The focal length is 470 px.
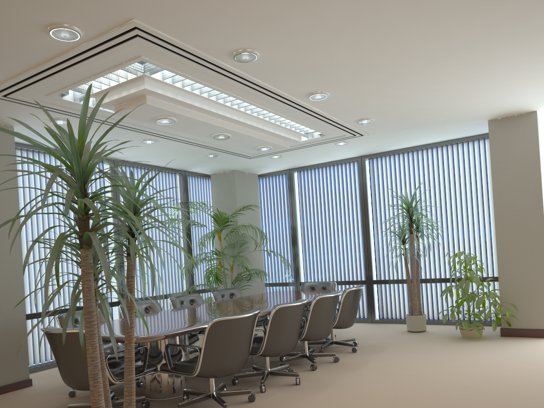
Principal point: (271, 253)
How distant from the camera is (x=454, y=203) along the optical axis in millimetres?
7751

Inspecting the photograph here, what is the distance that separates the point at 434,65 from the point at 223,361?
132 inches

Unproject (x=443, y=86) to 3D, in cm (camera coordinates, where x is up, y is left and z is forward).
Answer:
(181, -185, 505)

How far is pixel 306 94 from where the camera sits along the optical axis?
5.02m

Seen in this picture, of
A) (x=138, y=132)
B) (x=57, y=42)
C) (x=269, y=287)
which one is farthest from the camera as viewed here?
(x=269, y=287)

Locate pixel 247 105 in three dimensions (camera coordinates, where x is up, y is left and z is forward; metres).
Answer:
(1.68, 0.28, 5.31)

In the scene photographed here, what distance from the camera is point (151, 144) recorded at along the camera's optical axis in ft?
22.1

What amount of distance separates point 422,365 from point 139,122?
14.3 feet

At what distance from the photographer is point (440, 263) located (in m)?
7.96

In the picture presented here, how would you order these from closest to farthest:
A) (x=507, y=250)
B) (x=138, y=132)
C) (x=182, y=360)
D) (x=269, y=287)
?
(x=182, y=360), (x=138, y=132), (x=507, y=250), (x=269, y=287)

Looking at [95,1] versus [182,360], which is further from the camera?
[182,360]

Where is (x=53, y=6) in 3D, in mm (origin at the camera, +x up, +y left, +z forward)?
(1605, 1413, 3035)

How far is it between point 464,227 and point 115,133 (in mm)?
5558

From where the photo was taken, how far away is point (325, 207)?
910cm

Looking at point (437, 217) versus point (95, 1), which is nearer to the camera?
point (95, 1)

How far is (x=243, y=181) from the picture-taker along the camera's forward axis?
9.24m

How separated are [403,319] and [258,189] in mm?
3846

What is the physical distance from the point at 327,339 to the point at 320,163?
3720 mm

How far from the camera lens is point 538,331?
6.31m

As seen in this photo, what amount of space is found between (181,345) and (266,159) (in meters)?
4.92

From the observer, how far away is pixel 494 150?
6.55 m

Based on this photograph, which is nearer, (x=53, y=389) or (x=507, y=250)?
(x=53, y=389)

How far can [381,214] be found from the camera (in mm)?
8501
